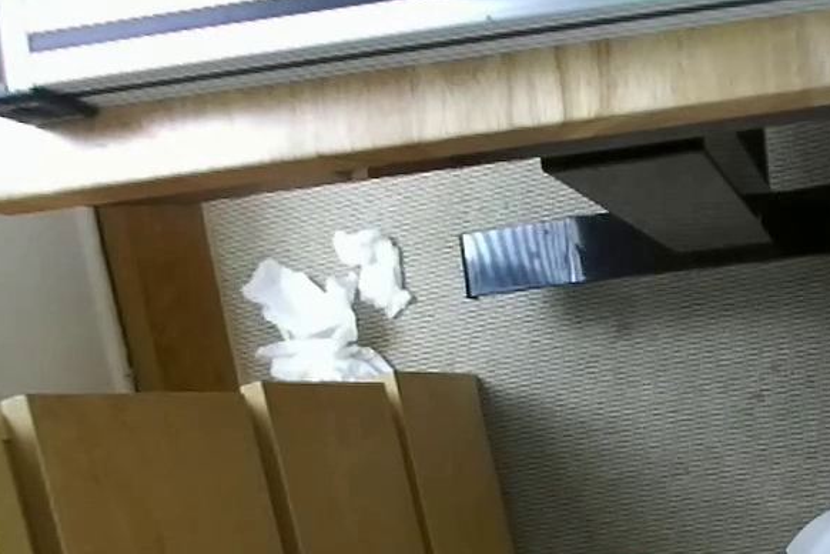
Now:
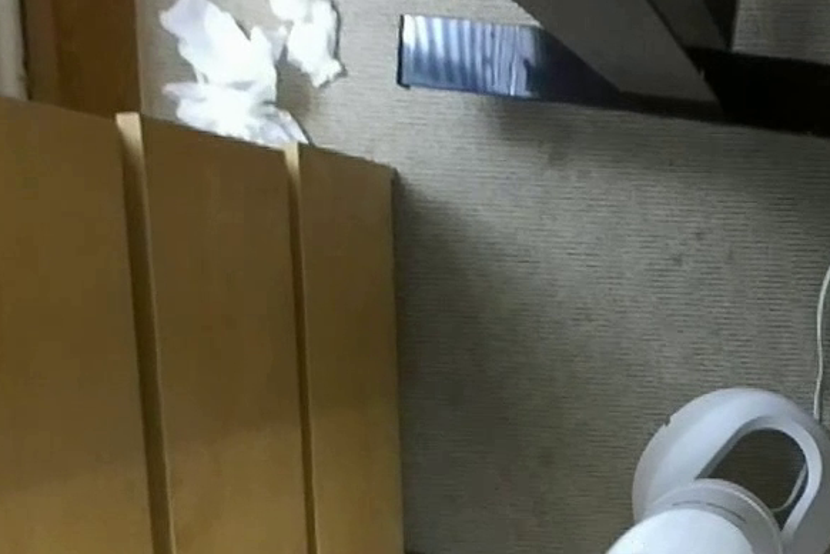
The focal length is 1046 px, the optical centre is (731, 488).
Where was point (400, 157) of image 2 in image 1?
[479, 363]
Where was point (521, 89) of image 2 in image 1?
[578, 274]
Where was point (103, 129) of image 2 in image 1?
[233, 402]
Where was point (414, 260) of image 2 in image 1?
[510, 456]
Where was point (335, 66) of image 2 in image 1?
[405, 295]
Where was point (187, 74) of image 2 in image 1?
[274, 336]
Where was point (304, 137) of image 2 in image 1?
[389, 366]
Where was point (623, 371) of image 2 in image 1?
[730, 514]
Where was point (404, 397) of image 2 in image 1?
out of view
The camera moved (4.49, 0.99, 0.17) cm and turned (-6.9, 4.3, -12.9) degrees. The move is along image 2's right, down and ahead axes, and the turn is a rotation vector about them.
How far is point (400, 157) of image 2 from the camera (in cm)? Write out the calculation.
Match in image 1: (479, 363)
Lens distortion: small
Without the rotation = (479, 363) rotated by (6.9, -4.3, 12.9) degrees = (438, 164)
Shift in x = 438 - 400 = 38 px
Pixels from centre = 438 - 731 = -293 px
Depth = (focal length × move right - pixels from centre × move ahead) / shift = (1046 × 4.49 - (-293) × 0.17) / 38 = (4696.54 - (-49.81)) / 38 = 4746.35 / 38 = 124.9 cm
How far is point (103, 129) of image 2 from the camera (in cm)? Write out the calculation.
Match in image 1: (233, 402)
Lens distortion: small
Without the rotation = (233, 402) rotated by (6.9, -4.3, 12.9) degrees = (169, 142)
Shift in x = 169 - 103 = 66 px
Pixels from centre = 169 - 731 = -562 px
Depth = (focal length × move right - pixels from centre × move ahead) / shift = (1046 × 4.49 - (-562) × 0.17) / 66 = (4696.54 - (-95.54)) / 66 = 4792.08 / 66 = 72.6 cm
